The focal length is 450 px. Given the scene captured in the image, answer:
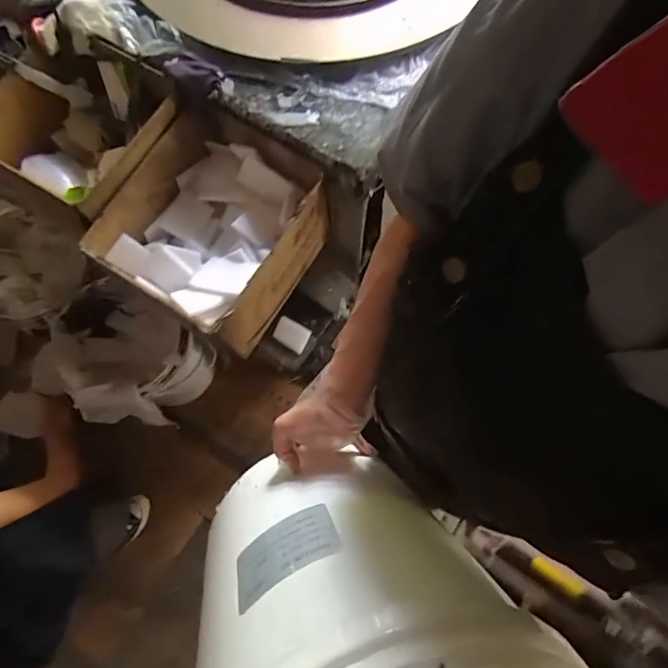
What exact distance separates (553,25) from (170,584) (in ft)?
4.787

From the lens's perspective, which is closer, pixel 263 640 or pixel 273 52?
pixel 263 640

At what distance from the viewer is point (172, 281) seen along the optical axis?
0.902m

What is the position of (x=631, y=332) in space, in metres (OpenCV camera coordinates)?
(0.124, -0.001, 0.187)

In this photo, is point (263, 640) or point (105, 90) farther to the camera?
point (105, 90)

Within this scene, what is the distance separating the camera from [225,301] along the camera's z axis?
2.707 feet

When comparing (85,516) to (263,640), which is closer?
(263,640)

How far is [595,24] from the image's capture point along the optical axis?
0.191m

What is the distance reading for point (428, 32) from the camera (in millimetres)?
952

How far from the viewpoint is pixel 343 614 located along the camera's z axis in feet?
0.988

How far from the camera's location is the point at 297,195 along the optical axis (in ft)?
3.009

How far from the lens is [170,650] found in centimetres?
120.2

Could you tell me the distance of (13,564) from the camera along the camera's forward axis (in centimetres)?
113.6

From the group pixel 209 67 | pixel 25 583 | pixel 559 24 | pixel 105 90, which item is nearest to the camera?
pixel 559 24

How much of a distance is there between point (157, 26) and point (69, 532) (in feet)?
4.085

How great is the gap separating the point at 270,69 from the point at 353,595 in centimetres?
86.8

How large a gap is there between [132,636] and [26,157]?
3.913ft

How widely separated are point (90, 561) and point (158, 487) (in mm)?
247

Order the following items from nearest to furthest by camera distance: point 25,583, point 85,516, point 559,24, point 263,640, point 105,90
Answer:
point 559,24 < point 263,640 < point 105,90 < point 25,583 < point 85,516

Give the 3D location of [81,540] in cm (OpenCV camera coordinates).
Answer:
(-69.2, 56.7, 122.6)

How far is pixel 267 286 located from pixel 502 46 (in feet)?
2.113

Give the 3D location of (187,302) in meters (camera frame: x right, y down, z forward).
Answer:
(-0.273, -0.059, 0.835)

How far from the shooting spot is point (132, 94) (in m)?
0.893
